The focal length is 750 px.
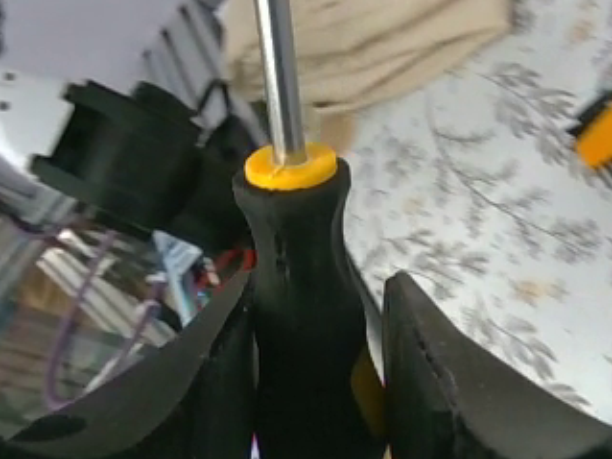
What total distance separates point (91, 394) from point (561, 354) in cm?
29.6

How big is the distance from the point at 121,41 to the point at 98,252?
0.692ft

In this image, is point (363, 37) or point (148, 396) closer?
point (148, 396)

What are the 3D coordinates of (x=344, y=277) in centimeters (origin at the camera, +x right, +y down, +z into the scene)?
(0.6, 0.7, 11.9)

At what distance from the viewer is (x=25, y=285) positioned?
855 millimetres

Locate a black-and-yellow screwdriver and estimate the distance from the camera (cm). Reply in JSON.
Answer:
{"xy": [311, 400], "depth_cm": 12.2}

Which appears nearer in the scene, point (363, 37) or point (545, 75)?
point (545, 75)

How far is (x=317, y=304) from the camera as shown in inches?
4.61

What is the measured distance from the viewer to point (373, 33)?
1.608ft

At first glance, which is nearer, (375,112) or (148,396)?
(148,396)

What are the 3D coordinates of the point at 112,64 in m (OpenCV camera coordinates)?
(-0.196, -0.167, 0.759)

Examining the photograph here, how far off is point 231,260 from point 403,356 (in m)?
0.419

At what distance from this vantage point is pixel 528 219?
38.4 centimetres

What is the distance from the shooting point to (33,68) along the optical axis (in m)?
0.734

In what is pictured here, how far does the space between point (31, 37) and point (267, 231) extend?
67.7 centimetres

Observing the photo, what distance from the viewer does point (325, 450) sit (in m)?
0.126

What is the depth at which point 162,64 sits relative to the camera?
0.727 meters

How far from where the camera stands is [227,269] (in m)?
0.522
